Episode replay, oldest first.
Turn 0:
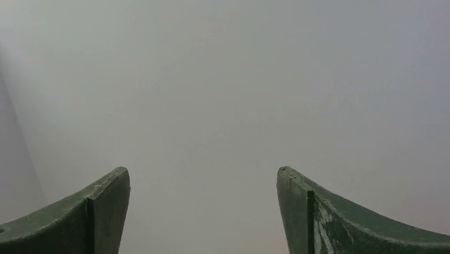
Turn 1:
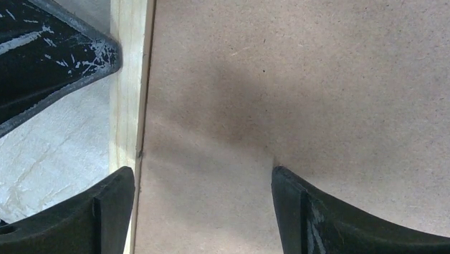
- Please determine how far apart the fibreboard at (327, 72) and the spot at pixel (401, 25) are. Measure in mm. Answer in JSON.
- {"answer_mm": 29}
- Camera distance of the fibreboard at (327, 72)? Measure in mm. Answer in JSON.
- {"answer_mm": 129}
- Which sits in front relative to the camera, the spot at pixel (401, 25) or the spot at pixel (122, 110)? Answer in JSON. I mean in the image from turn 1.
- {"answer": "spot at pixel (401, 25)"}
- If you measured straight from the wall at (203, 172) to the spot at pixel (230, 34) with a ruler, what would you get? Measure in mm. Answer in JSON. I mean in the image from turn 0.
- {"answer_mm": 325}
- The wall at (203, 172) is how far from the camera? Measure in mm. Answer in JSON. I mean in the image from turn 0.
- {"answer_mm": 758}
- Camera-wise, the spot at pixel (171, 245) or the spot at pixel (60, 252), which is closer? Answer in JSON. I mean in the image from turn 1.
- {"answer": "spot at pixel (60, 252)"}
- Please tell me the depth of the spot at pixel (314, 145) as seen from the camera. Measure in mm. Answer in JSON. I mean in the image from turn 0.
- {"answer_mm": 657}
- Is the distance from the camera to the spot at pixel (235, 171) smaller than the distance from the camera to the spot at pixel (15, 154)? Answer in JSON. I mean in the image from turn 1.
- {"answer": true}
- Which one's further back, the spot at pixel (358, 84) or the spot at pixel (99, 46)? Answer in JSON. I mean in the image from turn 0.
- {"answer": "spot at pixel (99, 46)"}
